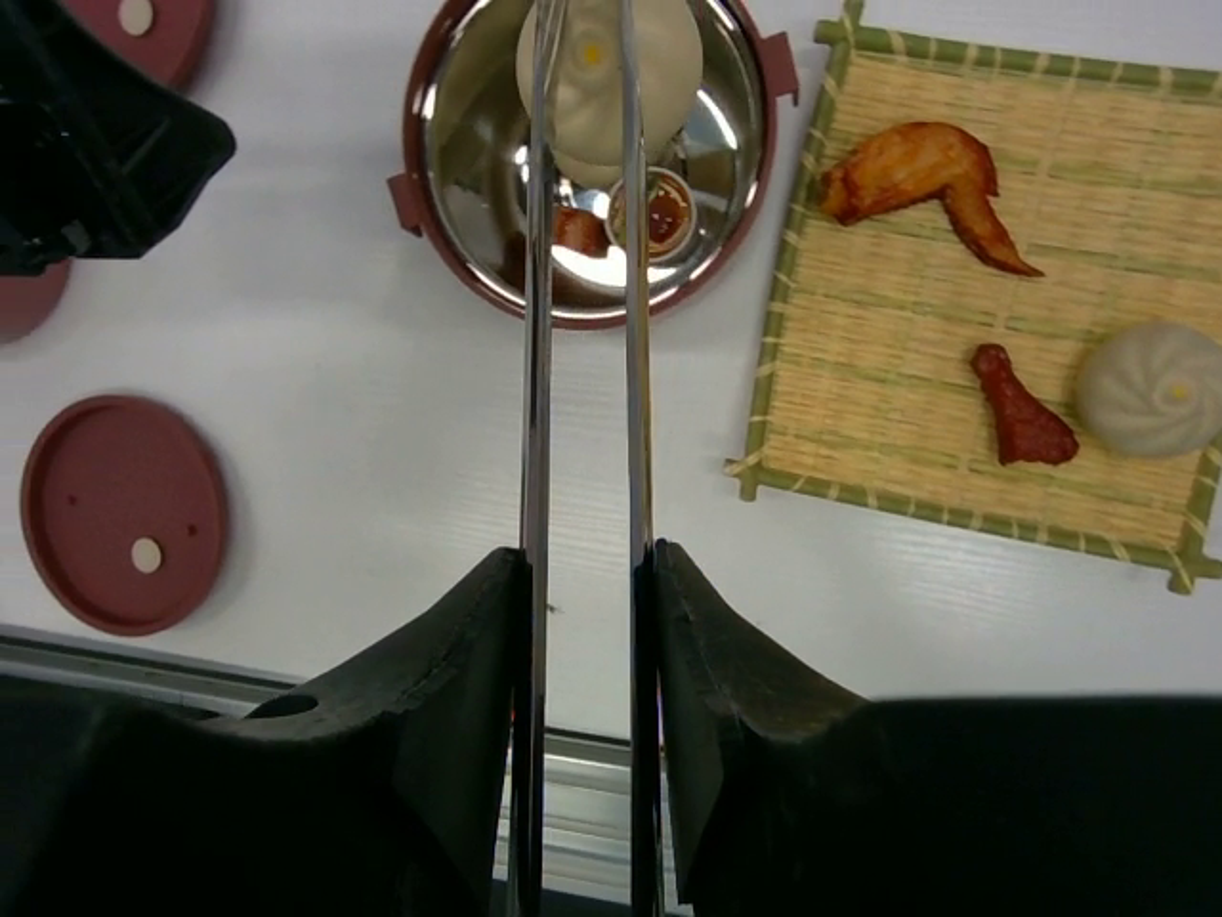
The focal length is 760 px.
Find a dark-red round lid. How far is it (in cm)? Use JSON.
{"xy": [27, 297], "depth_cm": 44.2}
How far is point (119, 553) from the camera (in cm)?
46.1
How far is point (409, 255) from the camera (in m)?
0.400
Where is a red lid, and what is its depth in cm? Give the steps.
Location: (125, 520)
Edge pixels: (124, 398), (124, 635)
Apparent size = 635 − 398 = 237 px
Actual size ≈ 14.5 cm
Depth = focal length × actual size / apparent size = 760 × 14.5 / 237 = 46.5 cm
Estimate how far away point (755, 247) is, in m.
0.367
